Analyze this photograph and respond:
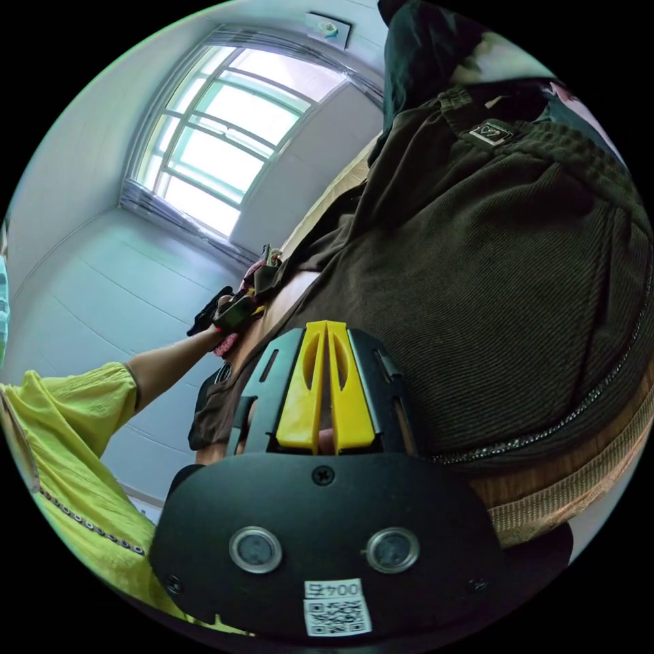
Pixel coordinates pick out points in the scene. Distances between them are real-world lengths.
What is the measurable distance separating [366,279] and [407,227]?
0.08m

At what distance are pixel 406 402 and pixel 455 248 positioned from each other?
128mm

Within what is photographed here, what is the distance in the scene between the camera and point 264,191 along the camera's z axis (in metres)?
1.70

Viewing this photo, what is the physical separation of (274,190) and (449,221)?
7.380 feet

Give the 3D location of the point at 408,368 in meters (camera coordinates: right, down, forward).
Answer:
(0.052, 0.024, 0.118)

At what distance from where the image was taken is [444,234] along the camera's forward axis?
0.14m

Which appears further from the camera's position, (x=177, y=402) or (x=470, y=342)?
(x=177, y=402)

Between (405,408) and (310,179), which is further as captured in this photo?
(310,179)

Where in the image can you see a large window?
(231,137)

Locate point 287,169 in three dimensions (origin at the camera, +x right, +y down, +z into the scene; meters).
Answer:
(-0.444, -1.709, 1.539)

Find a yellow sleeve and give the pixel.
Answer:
[61,415]

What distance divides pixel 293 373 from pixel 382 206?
246 millimetres

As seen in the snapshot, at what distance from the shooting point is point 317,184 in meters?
1.66

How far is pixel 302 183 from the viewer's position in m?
1.65

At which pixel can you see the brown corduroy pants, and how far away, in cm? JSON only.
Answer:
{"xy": [490, 272], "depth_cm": 9.2}

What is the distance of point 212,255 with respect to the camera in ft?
6.83

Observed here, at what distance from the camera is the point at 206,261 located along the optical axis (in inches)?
78.50

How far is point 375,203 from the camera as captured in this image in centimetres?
22.5

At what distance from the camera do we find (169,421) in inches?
39.23

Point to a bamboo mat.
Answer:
(566, 497)

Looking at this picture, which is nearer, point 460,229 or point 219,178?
point 460,229
